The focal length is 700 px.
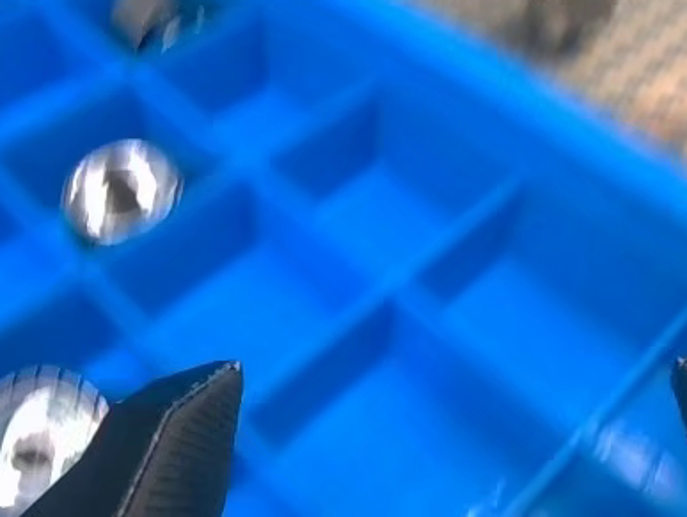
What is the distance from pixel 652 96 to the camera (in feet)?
0.902

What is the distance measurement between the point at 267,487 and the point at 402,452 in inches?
1.56

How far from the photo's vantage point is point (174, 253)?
0.634ft

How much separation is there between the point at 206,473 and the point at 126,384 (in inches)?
4.21

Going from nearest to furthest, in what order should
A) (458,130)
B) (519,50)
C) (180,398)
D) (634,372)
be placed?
(180,398) < (634,372) < (458,130) < (519,50)

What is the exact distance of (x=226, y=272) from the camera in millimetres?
207

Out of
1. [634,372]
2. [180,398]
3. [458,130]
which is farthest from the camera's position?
[458,130]

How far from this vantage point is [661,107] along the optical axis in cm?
27.1

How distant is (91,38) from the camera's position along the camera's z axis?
23.6 cm

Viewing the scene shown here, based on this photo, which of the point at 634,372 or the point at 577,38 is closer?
the point at 634,372

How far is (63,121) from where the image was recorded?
0.214 metres

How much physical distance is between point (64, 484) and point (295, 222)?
12.5cm

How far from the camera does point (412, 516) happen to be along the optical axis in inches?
6.30

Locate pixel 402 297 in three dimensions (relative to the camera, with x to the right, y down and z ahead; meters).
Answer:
(0.014, 0.010, 0.168)

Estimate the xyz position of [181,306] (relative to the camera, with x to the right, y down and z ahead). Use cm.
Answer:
(-4.6, 1.4, 20.1)

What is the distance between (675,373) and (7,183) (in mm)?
177

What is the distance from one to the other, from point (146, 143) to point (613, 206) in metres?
0.144

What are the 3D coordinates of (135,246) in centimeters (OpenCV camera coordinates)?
(-5.3, -0.3, 18.3)

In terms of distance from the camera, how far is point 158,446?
71 mm

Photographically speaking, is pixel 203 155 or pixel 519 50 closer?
pixel 203 155

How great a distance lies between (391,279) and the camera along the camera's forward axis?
16.9cm

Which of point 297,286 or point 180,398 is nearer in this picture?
point 180,398
